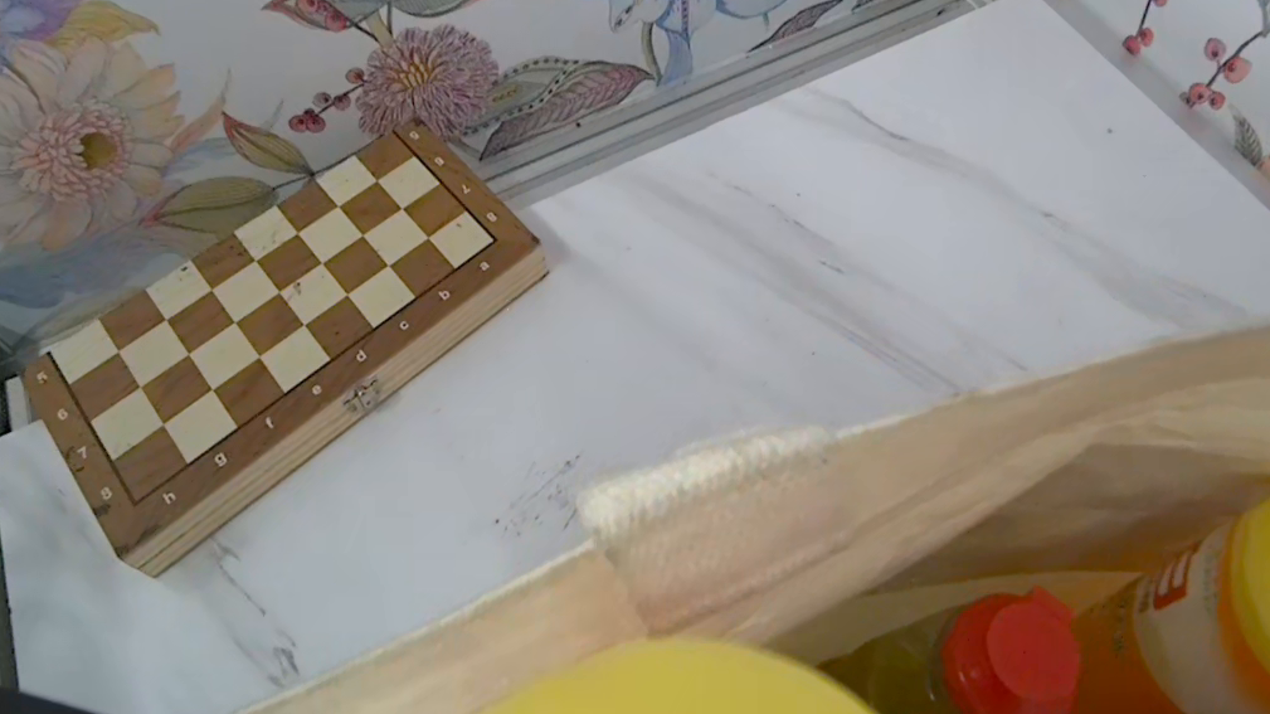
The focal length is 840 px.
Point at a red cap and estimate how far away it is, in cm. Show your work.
Location: (1011, 652)
Endpoints: (942, 663), (1080, 663)
Span in the image = 1080 − 942 = 138 px
Real span ≈ 3.1 cm
Depth = focal length × real span / span in the image = 840 × 3.1 / 138 = 18.9 cm
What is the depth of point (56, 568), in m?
0.400
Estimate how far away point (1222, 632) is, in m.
0.220
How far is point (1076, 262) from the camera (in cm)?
49.5
